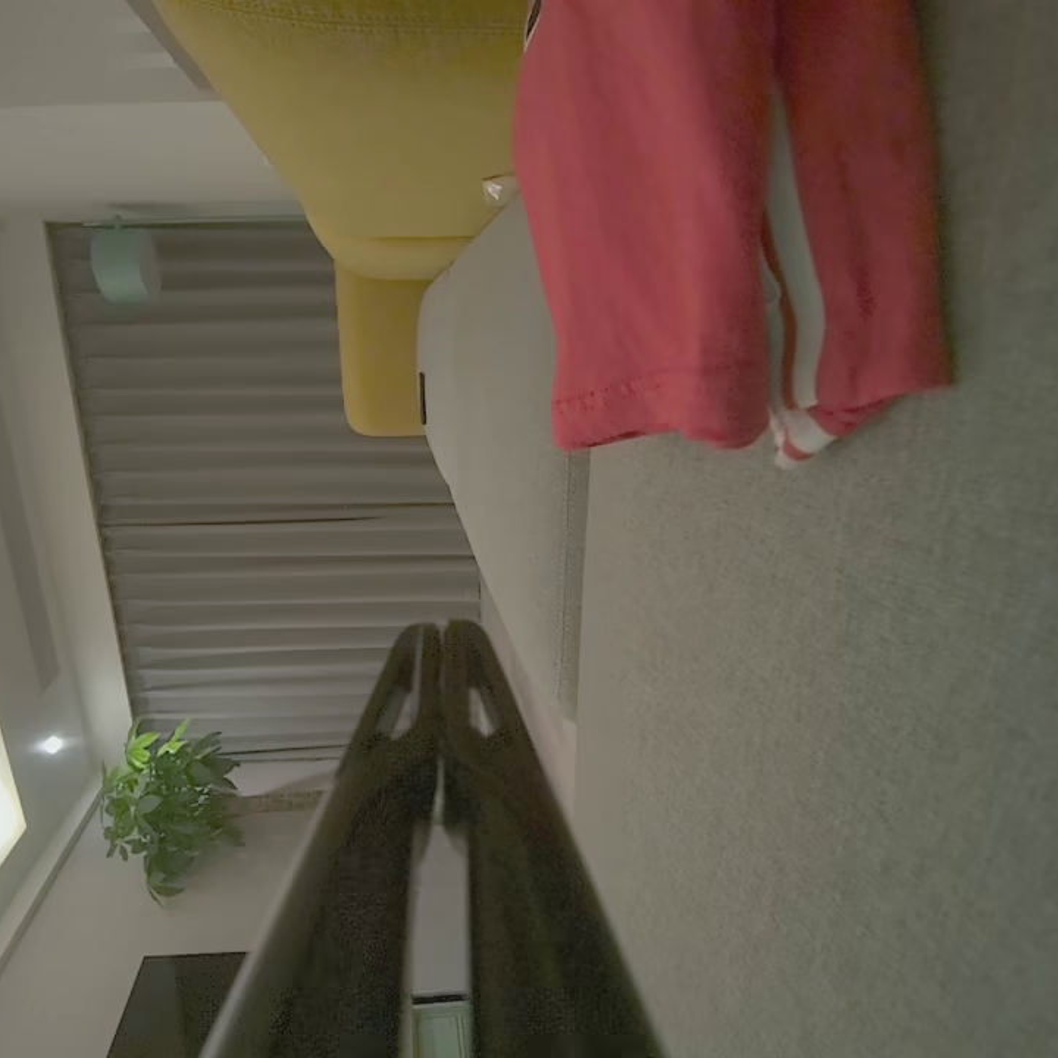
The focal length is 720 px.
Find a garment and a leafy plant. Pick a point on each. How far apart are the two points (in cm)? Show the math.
Garment: at (723, 144), depth ~ 14.9 cm
Leafy plant: at (169, 791), depth ~ 352.9 cm
Offset across the image ~ 174.4 cm
Depth offset = 352.9 - 14.9 = 338.0 cm
Distance = sqrt(offset across the image**2 + depth offset**2) = sqrt(174.4**2 + 338.0**2) = 380.3 cm
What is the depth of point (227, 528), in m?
4.028
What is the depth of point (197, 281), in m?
3.606
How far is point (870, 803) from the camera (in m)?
0.170
